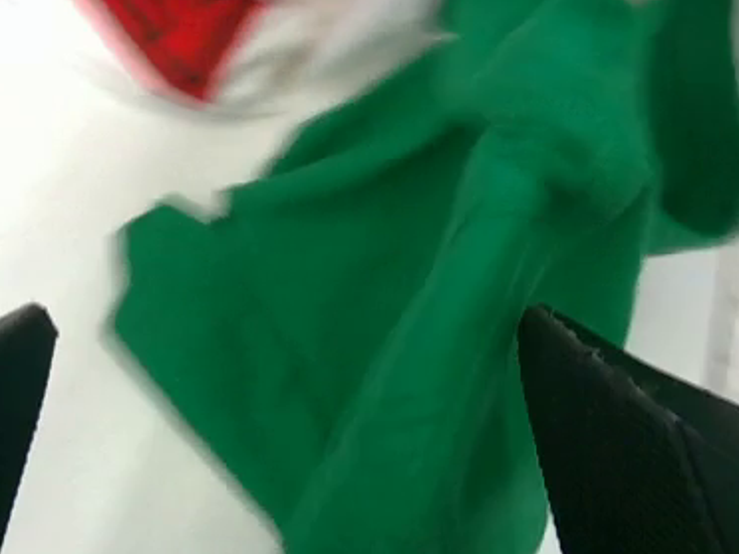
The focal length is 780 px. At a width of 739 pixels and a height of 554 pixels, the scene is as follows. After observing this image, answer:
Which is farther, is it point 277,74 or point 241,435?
point 277,74

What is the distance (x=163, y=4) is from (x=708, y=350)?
424 mm

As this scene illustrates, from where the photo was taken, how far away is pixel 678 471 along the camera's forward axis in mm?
102

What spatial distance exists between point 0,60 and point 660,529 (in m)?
0.540

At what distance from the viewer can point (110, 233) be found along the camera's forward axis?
0.481 metres

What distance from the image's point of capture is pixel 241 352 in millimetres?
442

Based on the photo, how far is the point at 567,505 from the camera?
0.452 ft

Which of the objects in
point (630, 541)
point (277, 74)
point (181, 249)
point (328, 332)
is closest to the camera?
point (630, 541)

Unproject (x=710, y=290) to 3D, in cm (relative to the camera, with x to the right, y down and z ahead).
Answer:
(21.3, 0.8, 50.1)

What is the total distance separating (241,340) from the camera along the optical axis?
442 millimetres

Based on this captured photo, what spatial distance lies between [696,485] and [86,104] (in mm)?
496

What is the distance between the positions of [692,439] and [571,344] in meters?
0.041

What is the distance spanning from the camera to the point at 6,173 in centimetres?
48.9

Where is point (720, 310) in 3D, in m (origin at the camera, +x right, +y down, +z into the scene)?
(0.217, 0.020, 0.497)

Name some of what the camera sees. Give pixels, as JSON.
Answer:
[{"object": "t-shirt", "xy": [465, 284]}]

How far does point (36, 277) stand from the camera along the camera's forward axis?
0.467 metres

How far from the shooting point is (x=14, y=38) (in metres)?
0.524

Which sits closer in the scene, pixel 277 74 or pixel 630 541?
pixel 630 541
